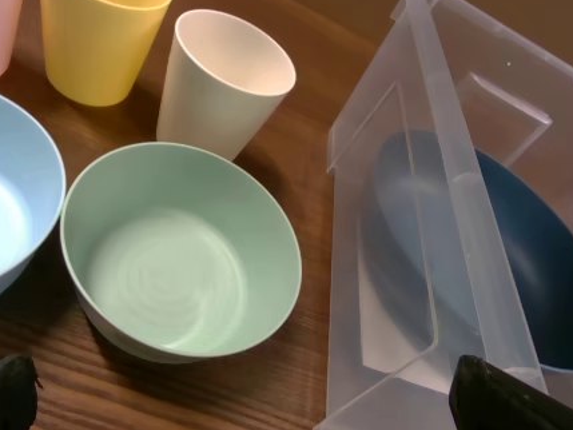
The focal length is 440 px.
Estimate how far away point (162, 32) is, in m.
0.37
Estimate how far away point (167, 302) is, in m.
0.23
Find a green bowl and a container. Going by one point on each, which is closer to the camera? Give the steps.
Green bowl: pixel (182, 249), depth ≈ 25.3 cm
Container: pixel (541, 102), depth ≈ 36.5 cm
Depths: 25.3 < 36.5
Closer: green bowl
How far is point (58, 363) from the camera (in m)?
0.19
